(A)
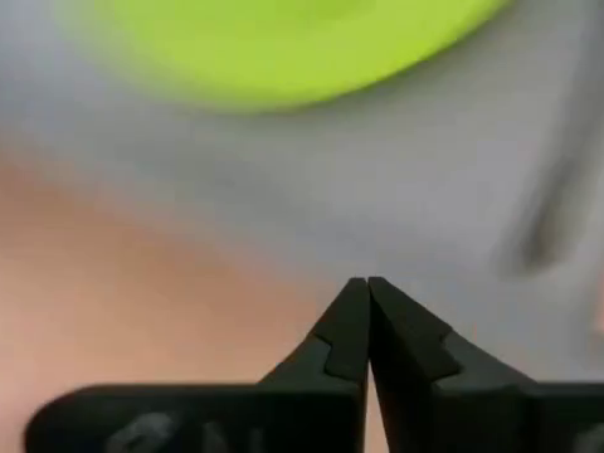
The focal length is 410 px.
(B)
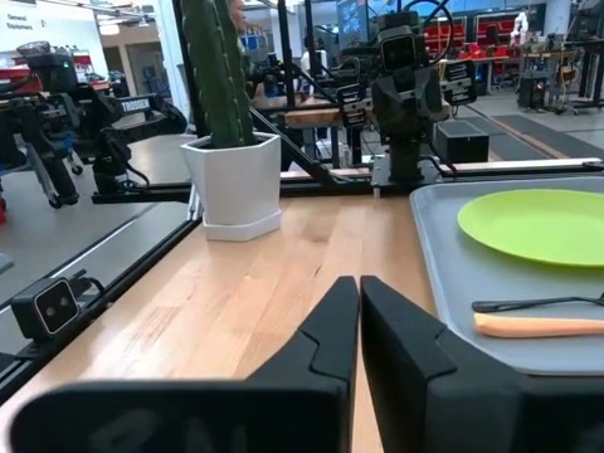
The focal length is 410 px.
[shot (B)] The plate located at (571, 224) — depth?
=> The plate located at (571, 224) lies at roughly 52.3 centimeters from the camera.
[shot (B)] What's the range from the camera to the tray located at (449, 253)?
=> The tray located at (449, 253) lies at roughly 49.0 centimeters from the camera.
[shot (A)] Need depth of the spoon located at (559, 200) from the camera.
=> The spoon located at (559, 200) appears at a camera distance of 15.8 centimeters.
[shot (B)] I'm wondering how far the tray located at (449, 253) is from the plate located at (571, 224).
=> The real-world distance between the plate located at (571, 224) and the tray located at (449, 253) is approximately 18.6 centimeters.
